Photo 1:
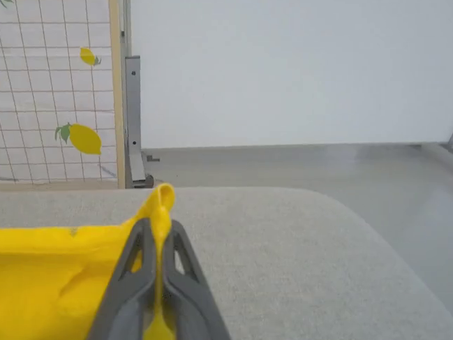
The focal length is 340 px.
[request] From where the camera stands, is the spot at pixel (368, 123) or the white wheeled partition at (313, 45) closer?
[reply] The white wheeled partition at (313, 45).
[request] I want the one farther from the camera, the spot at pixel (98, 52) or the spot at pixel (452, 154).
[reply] The spot at pixel (452, 154).
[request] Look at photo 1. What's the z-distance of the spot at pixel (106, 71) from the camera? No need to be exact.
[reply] Around 0.80 meters.
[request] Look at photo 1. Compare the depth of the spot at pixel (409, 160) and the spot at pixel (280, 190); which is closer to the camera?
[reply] The spot at pixel (280, 190).
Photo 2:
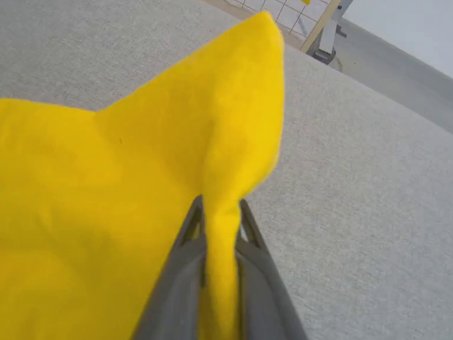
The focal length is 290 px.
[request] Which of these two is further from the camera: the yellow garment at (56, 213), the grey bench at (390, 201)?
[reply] The grey bench.
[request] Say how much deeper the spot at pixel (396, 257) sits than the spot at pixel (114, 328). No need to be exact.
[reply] Around 0.11 meters.
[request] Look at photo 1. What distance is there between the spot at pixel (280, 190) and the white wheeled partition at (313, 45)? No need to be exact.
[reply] Around 0.72 meters.
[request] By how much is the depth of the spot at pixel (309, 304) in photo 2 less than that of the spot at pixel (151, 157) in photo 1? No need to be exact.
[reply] 1.02 meters.
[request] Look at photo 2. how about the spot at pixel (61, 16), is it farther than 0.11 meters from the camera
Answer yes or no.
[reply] Yes.
